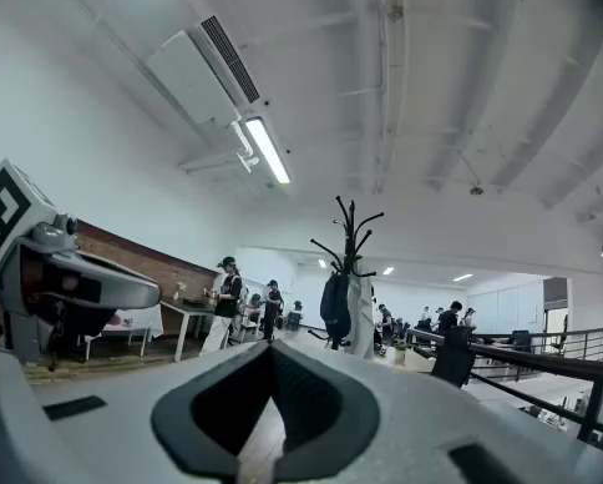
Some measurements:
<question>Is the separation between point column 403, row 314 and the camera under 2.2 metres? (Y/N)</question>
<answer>N</answer>
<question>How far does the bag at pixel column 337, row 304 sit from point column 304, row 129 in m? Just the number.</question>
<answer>2.5</answer>
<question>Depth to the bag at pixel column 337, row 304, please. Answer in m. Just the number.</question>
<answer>0.8</answer>
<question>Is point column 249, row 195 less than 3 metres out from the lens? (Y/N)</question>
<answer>N</answer>
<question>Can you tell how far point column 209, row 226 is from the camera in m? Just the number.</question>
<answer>3.3</answer>
